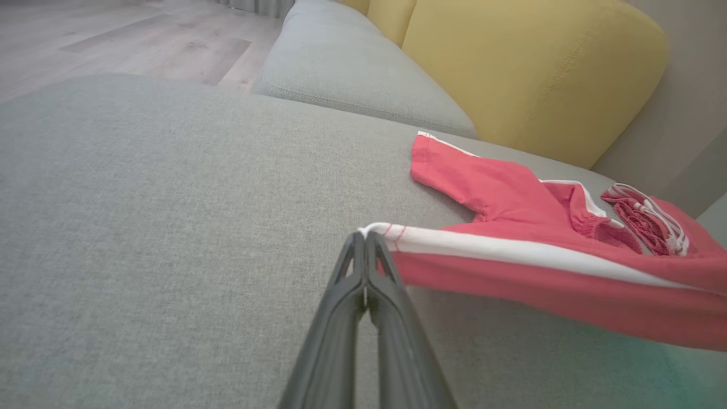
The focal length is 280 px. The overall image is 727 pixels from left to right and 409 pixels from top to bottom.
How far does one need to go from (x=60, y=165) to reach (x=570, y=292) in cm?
36.1

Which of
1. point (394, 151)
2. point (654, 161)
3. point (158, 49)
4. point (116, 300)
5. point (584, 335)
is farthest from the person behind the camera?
point (158, 49)

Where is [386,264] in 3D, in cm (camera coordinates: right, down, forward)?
(0.7, 1.5, 9.0)

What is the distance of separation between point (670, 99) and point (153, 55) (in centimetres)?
203.9

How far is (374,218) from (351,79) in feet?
1.667

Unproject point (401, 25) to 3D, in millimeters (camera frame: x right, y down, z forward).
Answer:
(211, -1056, 1507)

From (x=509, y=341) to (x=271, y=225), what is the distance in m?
0.198

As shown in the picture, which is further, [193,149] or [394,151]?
[394,151]

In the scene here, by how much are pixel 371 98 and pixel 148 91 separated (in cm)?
41.9

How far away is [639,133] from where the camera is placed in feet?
2.167

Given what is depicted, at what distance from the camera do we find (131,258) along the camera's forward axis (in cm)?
16.9

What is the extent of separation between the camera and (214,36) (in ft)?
6.324

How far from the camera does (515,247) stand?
0.126 metres

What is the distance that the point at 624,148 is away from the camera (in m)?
0.692

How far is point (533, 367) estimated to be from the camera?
0.194 meters

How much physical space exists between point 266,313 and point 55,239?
141 millimetres

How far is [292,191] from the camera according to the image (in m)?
0.248

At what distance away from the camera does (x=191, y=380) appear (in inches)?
5.45

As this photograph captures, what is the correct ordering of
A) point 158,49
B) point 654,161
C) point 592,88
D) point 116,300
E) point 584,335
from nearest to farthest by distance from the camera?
point 116,300
point 584,335
point 592,88
point 654,161
point 158,49

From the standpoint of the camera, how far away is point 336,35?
0.956 metres

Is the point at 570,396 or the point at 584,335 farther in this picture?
the point at 584,335

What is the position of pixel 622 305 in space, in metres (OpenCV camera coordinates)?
(0.139, 0.048, 0.143)

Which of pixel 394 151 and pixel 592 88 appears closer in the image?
pixel 394 151
